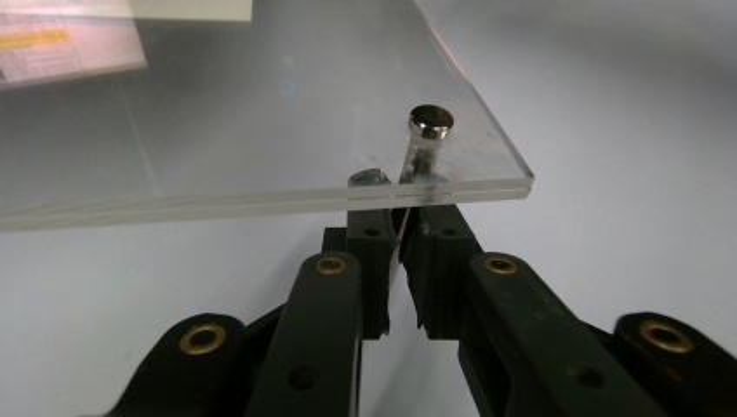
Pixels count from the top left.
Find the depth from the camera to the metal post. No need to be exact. ~9 centimeters
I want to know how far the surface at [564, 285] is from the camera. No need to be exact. ~14 centimeters
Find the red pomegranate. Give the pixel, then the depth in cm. no red pomegranate in view
